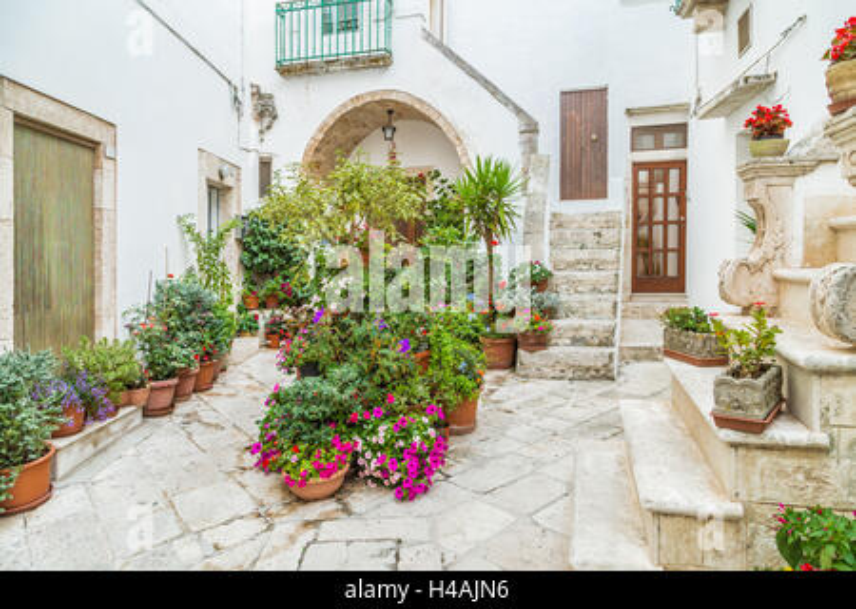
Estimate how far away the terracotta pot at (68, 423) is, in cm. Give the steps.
Endpoints: (75, 406), (60, 438)
Actual span ~ 21.8 cm
Span in the image = sqrt((75 - 60)**2 + (438 - 406)**2) = 35 px
Focal length ~ 510 px
Distance = focal length * actual span / span in the image = 510 * 21.8 / 35 = 317.7 cm
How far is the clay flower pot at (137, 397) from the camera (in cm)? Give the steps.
Endpoints: (121, 395), (148, 395)
Actual span ~ 20.4 cm
Span in the image = 148 - 121 = 27 px
Distance = focal length * actual span / span in the image = 510 * 20.4 / 27 = 385.3 cm
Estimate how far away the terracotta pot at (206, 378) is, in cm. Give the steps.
Endpoints: (207, 361), (202, 392)
Actual span ~ 29.3 cm
Span in the image = sqrt((207 - 202)**2 + (392 - 361)**2) = 31 px
Distance = focal length * actual span / span in the image = 510 * 29.3 / 31 = 482.0 cm
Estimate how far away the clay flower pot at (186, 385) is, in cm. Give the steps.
Endpoints: (189, 368), (182, 401)
Actual span ~ 29.8 cm
Span in the image = sqrt((189 - 182)**2 + (401 - 368)**2) = 34 px
Distance = focal length * actual span / span in the image = 510 * 29.8 / 34 = 447.0 cm
